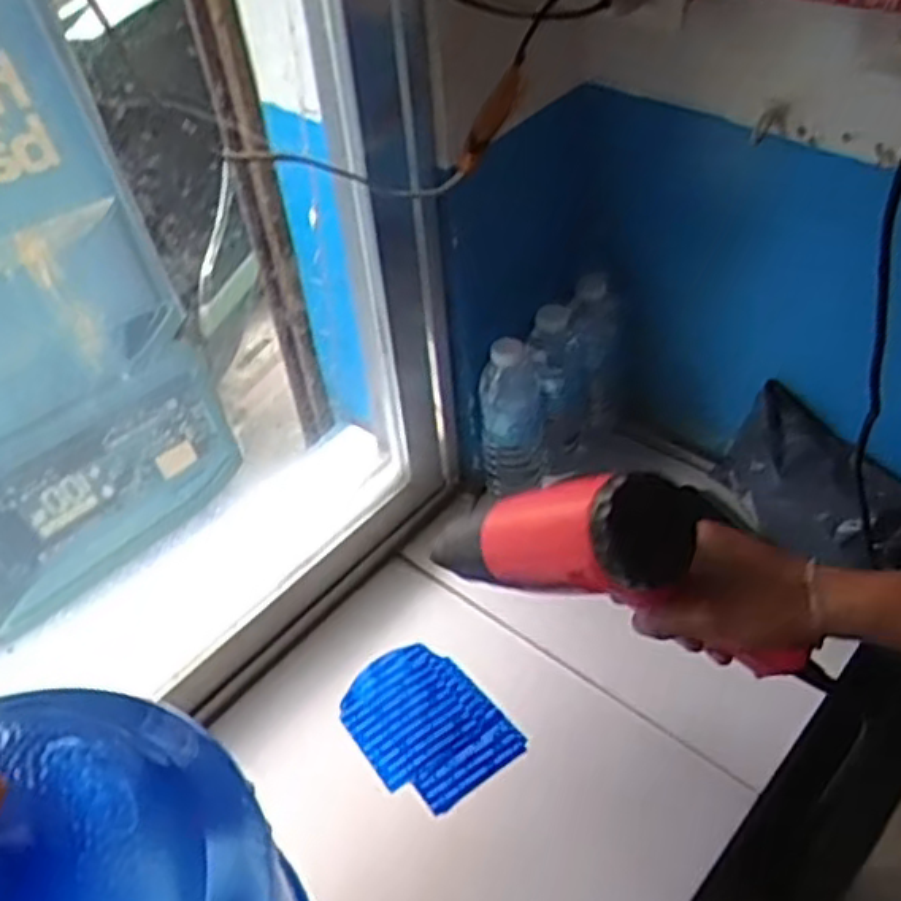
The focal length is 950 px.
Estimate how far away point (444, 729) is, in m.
0.851
